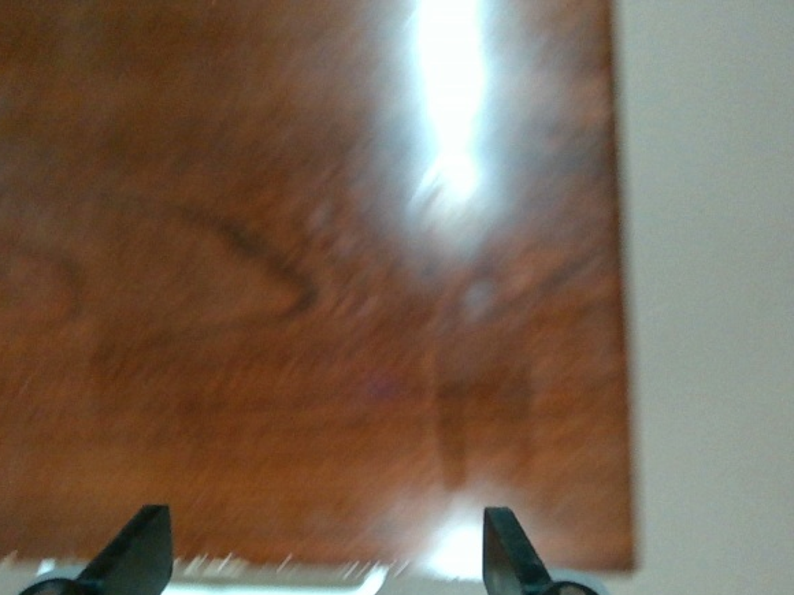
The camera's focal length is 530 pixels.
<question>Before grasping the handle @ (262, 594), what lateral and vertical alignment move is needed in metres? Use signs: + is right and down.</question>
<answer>(-0.038, 0.074)</answer>
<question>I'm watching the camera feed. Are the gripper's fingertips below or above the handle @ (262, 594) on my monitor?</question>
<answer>above</answer>
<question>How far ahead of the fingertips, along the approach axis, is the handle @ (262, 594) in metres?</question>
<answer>0.089</answer>
